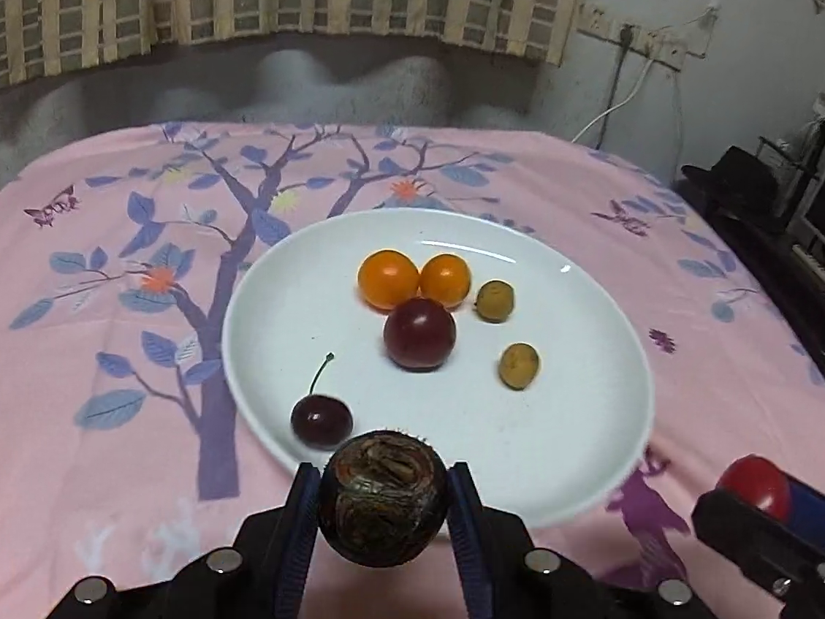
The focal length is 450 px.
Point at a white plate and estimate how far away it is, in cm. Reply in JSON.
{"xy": [543, 451], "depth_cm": 23.4}
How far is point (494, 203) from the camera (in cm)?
41.3
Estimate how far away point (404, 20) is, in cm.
69.1
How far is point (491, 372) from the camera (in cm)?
27.0
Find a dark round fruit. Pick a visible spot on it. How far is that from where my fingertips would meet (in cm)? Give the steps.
Where the fingertips would meet: pixel (380, 483), depth ≈ 13.1 cm
Dark round fruit: pixel (385, 484), depth ≈ 10.8 cm
Forward = object depth - fingertip depth = 10.8 - 13.1 = -2.3 cm
Right of the fingertips ≈ 0.1 cm
Down from the fingertips ≈ -0.6 cm
Total distance = √(forward² + right² + down²) = √((-2.3)² + 0.1² + (-0.6)²) = 2.4 cm
